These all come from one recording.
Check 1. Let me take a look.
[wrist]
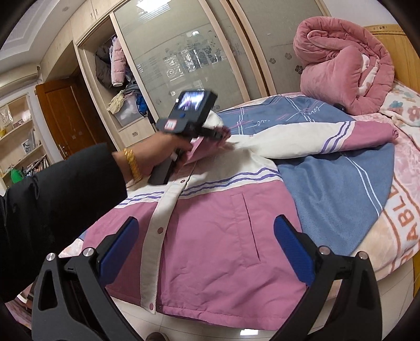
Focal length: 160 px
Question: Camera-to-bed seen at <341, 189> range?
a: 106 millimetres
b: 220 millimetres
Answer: b

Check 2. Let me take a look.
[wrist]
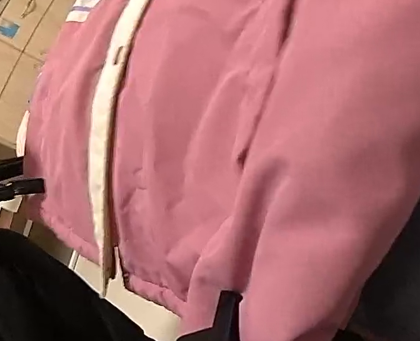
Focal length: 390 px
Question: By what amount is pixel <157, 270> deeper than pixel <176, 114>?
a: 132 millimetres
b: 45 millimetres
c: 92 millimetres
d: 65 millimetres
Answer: b

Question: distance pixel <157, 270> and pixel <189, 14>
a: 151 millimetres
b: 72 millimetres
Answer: a

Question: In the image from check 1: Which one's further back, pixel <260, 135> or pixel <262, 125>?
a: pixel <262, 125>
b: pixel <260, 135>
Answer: a

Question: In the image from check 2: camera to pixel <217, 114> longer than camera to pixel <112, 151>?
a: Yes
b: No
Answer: b

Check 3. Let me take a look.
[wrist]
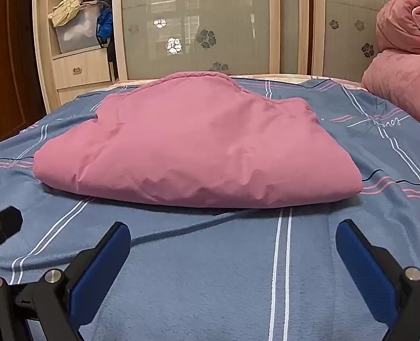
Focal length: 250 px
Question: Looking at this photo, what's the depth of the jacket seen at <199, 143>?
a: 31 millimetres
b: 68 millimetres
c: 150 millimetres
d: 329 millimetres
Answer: d

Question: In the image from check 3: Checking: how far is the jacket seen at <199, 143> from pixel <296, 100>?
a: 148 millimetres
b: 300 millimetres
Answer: b

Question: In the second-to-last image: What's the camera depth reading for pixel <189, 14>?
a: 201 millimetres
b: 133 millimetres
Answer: a

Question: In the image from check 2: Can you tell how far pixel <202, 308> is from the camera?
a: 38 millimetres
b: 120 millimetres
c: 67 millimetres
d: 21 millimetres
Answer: b

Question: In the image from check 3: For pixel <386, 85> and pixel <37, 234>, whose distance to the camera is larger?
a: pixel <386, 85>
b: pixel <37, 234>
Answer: a

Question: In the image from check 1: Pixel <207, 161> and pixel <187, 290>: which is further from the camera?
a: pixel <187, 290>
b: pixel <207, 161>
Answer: b

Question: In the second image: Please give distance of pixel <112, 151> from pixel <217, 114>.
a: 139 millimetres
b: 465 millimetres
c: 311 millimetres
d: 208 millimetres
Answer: a

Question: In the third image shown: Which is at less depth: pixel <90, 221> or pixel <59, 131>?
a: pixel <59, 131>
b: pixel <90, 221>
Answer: b

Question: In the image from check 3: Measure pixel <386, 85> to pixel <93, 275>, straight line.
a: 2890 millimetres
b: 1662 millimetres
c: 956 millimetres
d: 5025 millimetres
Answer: c

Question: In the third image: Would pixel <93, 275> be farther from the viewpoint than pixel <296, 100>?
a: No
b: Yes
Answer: a

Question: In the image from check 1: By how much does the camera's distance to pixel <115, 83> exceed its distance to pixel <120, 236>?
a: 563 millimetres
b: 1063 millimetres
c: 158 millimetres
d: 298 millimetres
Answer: b

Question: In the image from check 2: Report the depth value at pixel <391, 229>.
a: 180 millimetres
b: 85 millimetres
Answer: b

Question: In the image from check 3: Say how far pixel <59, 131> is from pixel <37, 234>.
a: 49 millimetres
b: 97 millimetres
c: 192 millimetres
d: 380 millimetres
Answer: d

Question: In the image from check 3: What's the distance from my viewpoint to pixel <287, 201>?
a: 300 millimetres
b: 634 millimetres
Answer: a

